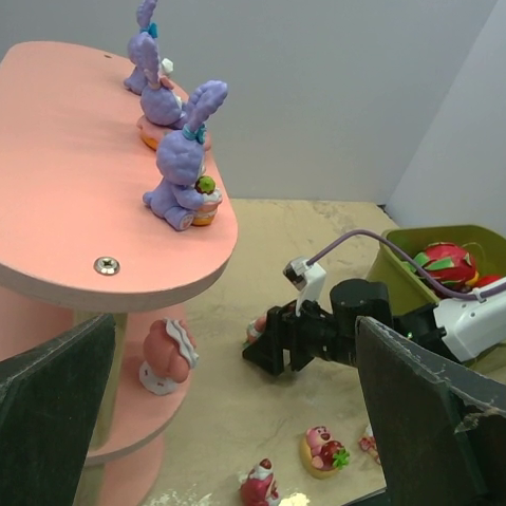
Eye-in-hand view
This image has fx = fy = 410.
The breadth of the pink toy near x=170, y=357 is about 1.7in.
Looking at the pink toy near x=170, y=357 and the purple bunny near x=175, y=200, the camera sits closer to the purple bunny.
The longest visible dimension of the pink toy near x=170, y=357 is 2.6in.
